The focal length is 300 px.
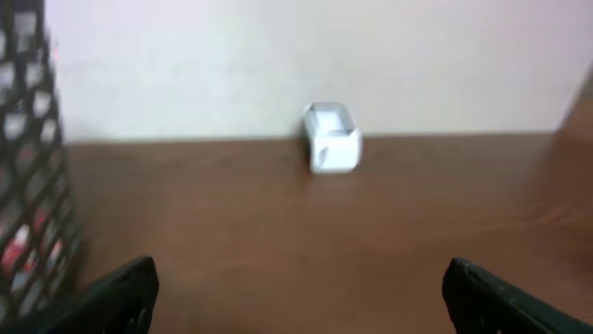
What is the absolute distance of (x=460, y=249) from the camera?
1.318 feet

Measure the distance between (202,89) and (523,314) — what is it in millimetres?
575

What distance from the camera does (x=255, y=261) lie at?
347 mm

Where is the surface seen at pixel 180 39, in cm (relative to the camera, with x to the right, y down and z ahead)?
(-20.1, -21.8, 50.9)

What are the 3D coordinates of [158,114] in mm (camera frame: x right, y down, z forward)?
(-261, -99, 562)

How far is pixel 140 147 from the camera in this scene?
54.4 centimetres

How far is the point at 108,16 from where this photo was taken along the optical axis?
46.7cm

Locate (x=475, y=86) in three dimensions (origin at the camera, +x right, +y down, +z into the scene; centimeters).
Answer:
(44.1, -20.1, 74.2)

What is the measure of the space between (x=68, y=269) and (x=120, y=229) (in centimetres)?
8.6

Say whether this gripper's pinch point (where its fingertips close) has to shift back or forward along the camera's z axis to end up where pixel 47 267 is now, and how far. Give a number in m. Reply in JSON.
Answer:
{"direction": "forward", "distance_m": 0.143}

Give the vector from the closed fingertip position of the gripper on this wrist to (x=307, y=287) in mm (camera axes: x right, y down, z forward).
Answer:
(11, 95, 229)

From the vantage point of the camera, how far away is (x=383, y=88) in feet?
2.199

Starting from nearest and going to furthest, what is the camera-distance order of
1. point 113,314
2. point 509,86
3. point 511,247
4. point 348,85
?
1. point 113,314
2. point 511,247
3. point 348,85
4. point 509,86

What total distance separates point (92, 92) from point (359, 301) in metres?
0.539

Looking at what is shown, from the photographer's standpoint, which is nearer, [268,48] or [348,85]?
[268,48]

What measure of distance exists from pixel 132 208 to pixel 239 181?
0.156 metres

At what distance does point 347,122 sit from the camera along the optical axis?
552mm

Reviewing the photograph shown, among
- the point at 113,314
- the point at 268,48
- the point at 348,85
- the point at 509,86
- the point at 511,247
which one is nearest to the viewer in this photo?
the point at 113,314

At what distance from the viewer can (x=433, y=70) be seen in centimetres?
68.4

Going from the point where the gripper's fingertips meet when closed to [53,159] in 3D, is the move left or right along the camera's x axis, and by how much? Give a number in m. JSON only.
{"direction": "left", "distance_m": 0.196}

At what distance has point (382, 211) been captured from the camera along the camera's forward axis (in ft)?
1.493

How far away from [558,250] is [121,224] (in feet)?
1.942

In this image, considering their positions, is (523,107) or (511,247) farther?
(523,107)

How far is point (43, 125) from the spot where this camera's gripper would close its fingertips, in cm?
23.6

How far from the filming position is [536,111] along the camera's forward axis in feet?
2.762

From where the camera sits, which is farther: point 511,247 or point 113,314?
point 511,247

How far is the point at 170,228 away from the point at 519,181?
0.645 m
